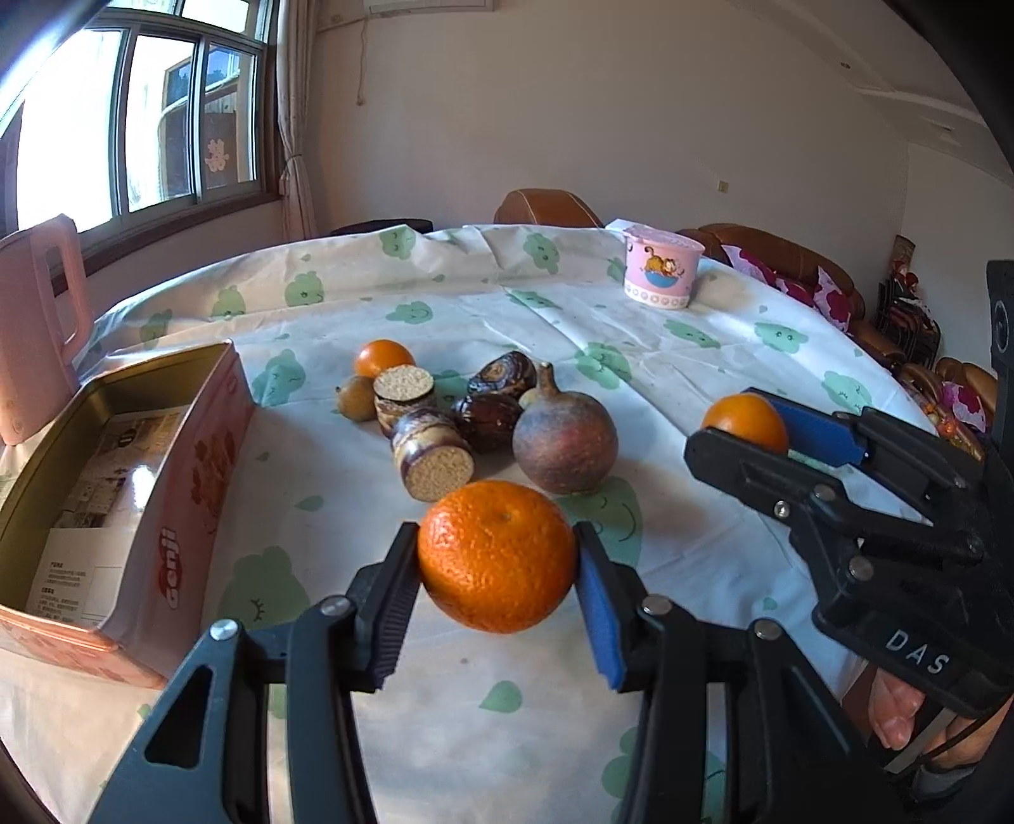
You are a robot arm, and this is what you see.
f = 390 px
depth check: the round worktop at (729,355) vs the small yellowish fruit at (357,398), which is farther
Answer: Depth comparison of the round worktop at (729,355) and the small yellowish fruit at (357,398): the farther is the round worktop.
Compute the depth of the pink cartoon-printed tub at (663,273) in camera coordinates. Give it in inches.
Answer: Relative to the camera, the pink cartoon-printed tub at (663,273) sits at a depth of 15.2 in.
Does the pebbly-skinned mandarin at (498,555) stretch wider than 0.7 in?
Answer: yep
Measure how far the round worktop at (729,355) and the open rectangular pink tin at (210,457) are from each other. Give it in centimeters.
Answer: The distance separating the round worktop at (729,355) and the open rectangular pink tin at (210,457) is roughly 41.1 cm.
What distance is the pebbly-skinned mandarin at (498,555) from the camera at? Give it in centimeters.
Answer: Relative to the camera, the pebbly-skinned mandarin at (498,555) sits at a depth of 9.1 cm.
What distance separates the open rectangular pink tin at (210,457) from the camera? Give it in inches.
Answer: The camera sees the open rectangular pink tin at (210,457) at a depth of 5.9 in.
